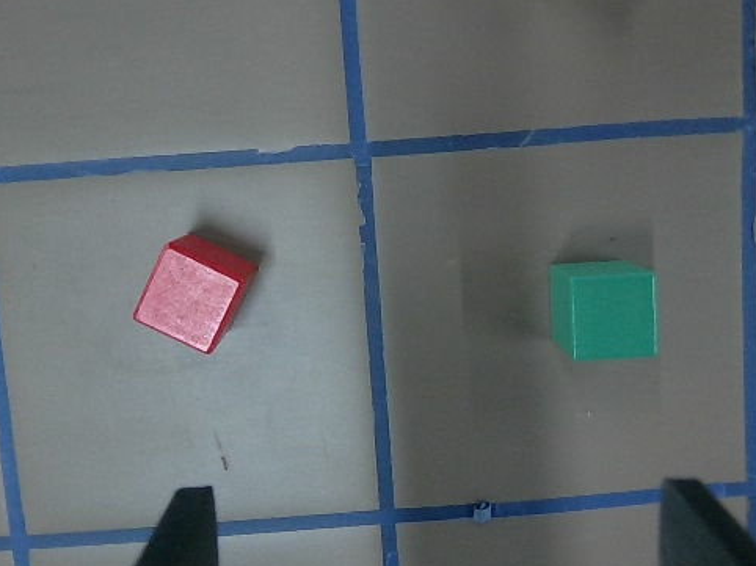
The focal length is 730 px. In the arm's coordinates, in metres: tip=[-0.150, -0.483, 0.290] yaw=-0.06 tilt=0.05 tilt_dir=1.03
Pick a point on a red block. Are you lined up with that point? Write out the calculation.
Red block: pixel (199, 281)
Going straight down, the gripper lands at: (389, 294)
Gap right in the image ≈ -0.107 m
Gap up in the image ≈ 0.018 m
Image right, in the arm's axes = (cos(yaw), sin(yaw)) = (cos(-0.06), sin(-0.06)) = (0.998, -0.060)
Image up, in the arm's axes = (-sin(yaw), cos(yaw)) = (0.060, 0.998)
Move = gap right × image right + gap up × image up = -0.107 × (0.998, -0.060) + 0.018 × (0.060, 0.998) = (-0.106, 0.024) m
Goal = tip + move = (-0.150, -0.483) + (-0.106, 0.024) = (-0.256, -0.459) m
Length of the move = √((-0.106)² + 0.024²) = 0.109 m
Lined up (within 0.02 m)? 0.109 ≥ 0.02, so no
